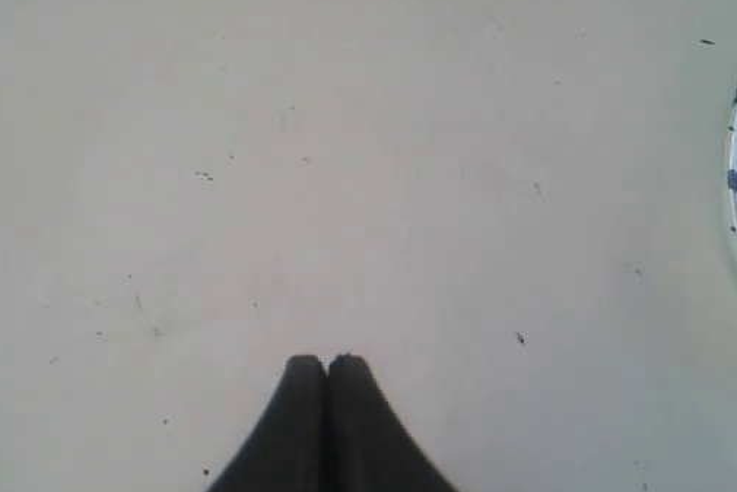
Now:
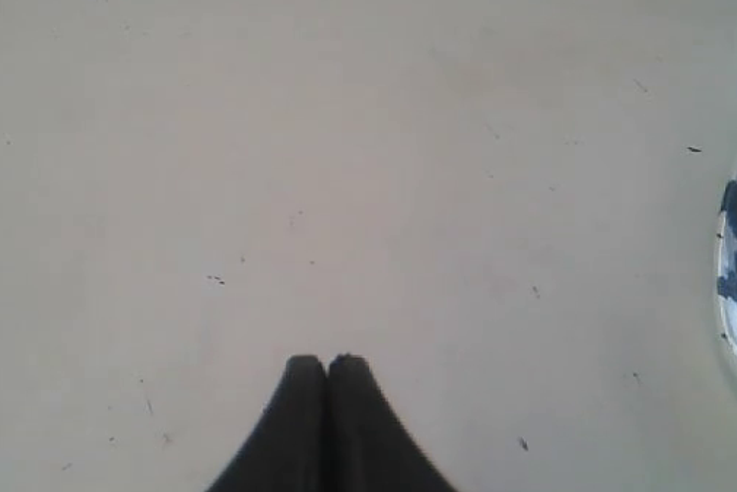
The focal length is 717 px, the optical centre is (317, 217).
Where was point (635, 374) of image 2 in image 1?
[638, 270]
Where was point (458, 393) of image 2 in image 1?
[456, 289]
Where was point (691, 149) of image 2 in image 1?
[704, 41]
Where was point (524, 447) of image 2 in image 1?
[521, 341]
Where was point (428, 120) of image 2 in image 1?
[428, 12]
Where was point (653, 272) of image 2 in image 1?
[660, 168]
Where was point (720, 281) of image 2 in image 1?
[730, 174]
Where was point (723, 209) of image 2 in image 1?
[736, 101]
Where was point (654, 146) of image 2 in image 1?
[666, 39]
